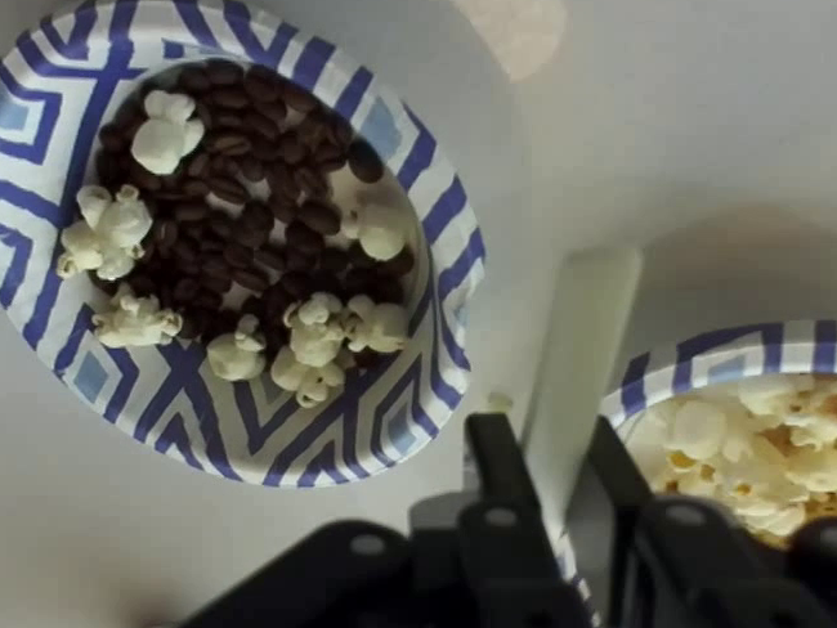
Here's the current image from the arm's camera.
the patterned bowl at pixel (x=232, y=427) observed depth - 31 cm
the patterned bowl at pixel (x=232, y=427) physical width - 15 cm
